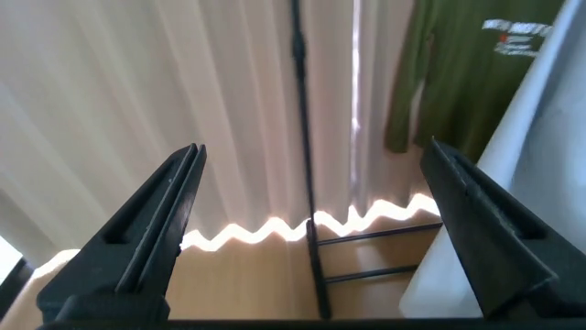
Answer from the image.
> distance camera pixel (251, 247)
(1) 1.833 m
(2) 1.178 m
(2) 1.178 m
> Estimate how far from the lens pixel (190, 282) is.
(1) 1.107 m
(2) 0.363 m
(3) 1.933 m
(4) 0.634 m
(1) 1.107 m
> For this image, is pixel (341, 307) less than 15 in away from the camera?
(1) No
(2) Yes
(1) No
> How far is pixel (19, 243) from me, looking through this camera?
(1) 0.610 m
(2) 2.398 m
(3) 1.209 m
(3) 1.209 m
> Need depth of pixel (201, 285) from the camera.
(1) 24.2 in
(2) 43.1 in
(2) 43.1 in
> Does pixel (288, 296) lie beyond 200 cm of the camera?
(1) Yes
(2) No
(2) No
